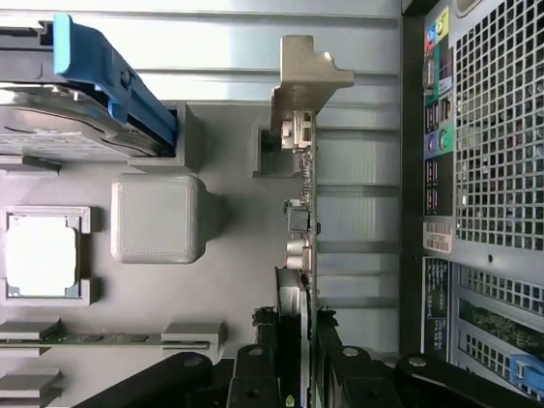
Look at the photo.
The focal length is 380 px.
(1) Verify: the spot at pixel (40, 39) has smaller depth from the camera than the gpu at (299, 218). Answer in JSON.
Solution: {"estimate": true}
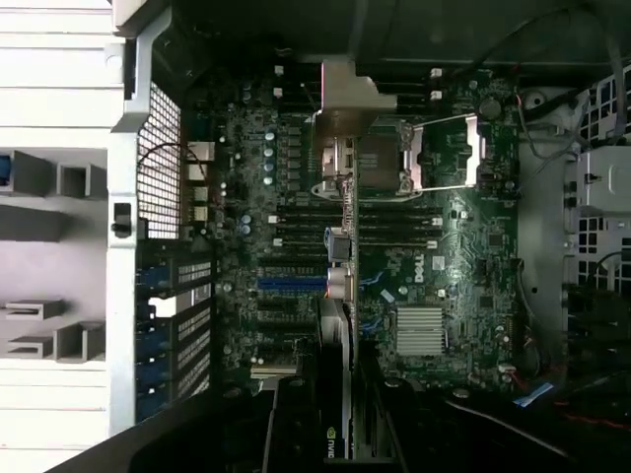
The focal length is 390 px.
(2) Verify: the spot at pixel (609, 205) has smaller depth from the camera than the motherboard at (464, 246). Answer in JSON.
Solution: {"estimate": true}
